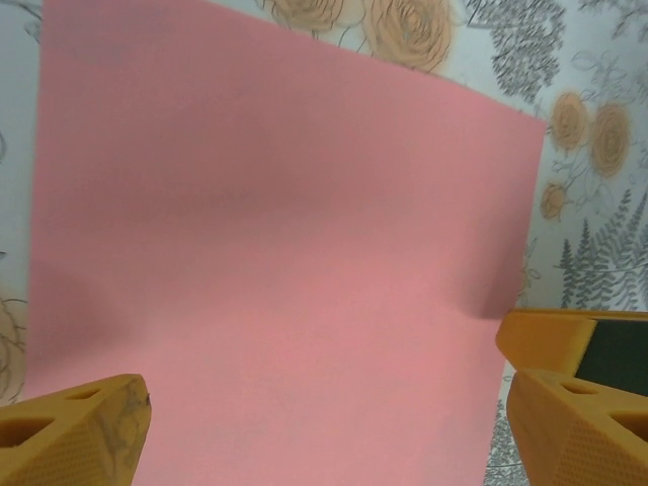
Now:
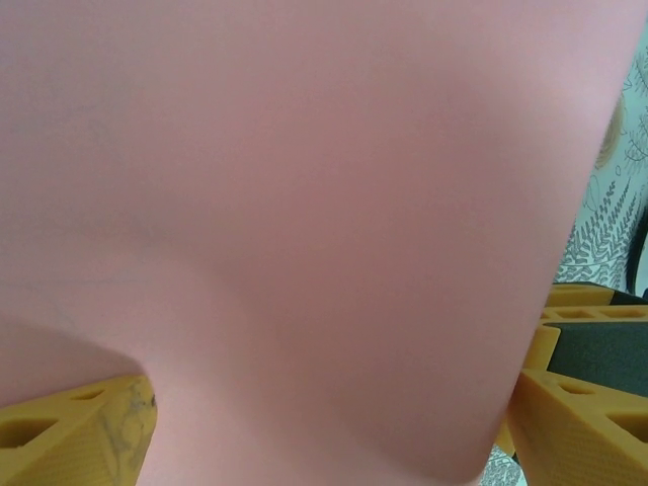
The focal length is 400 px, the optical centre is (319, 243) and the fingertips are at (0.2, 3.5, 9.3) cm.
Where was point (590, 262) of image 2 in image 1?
[612, 269]
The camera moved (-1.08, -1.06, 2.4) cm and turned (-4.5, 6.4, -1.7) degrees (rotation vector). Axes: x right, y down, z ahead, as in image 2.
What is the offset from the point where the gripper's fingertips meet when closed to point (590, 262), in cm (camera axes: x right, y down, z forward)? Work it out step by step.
In image 1: (612, 269)
Lens distortion: small
Without the rotation = (612, 269) rotated by (4.5, -6.4, 1.7) degrees = (547, 244)
Disparity in x = 547 - 590 = -43 px
Pixels from centre = 547 - 319 = 228 px
Depth = (focal length * move right - pixels from centre * move ahead) / disparity = (400 * (-1.08) - 228 * 2.4) / (-43) = (-432 - 547.2) / (-43) = -979.2 / (-43) = 22.8 cm
Right of the camera ≈ 15.7 cm
Down from the camera ≈ 1.1 cm
From the fingertips = (right, down, depth) - fingertips = (15.7, 1.1, 22.8) - (0.2, 3.5, 9.3) = (15.5, -2.4, 13.5) cm
Between the fingers? no
